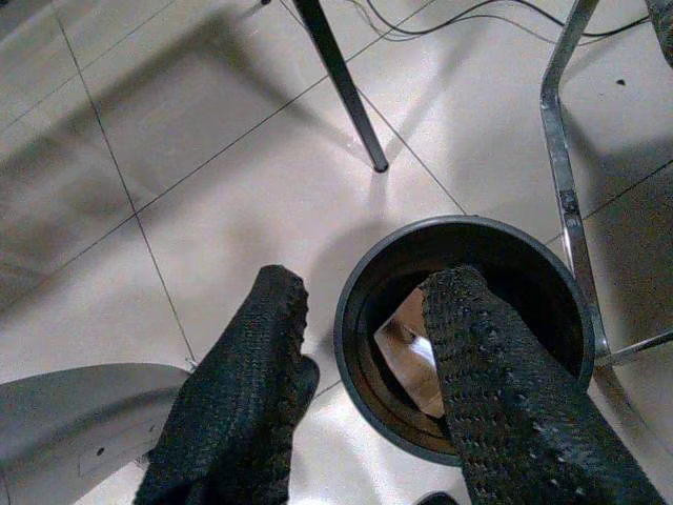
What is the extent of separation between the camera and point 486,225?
44.1 centimetres

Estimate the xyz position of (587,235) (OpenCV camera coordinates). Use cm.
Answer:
(37.8, -1.7, 64.6)

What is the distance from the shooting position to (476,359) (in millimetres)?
72

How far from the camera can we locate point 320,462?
0.657m

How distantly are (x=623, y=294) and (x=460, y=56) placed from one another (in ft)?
1.652

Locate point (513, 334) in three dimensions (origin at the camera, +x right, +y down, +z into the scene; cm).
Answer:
(2.9, 1.5, 7.1)

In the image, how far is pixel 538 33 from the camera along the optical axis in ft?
2.541

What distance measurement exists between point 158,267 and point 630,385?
2.701ft

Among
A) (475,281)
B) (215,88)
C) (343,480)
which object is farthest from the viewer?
(215,88)

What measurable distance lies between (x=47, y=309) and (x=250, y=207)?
0.517 metres

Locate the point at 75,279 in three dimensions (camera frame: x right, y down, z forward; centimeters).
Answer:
(-57.2, 7.1, 93.3)

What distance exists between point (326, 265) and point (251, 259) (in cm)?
15.1

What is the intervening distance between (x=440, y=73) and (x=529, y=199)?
0.302 m

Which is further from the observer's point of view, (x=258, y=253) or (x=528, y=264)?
(x=258, y=253)

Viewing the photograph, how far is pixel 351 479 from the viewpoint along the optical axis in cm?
63.6

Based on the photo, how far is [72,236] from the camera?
0.979 meters

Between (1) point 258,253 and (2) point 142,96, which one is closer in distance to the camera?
(1) point 258,253

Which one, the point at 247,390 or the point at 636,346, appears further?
the point at 636,346

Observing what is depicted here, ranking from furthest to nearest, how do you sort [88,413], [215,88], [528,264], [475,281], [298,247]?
1. [215,88]
2. [298,247]
3. [528,264]
4. [88,413]
5. [475,281]

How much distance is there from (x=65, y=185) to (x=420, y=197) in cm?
86.0

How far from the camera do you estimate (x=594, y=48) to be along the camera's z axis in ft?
2.414

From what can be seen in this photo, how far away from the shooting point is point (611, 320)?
0.599 m

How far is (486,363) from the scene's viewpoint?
2.71 inches
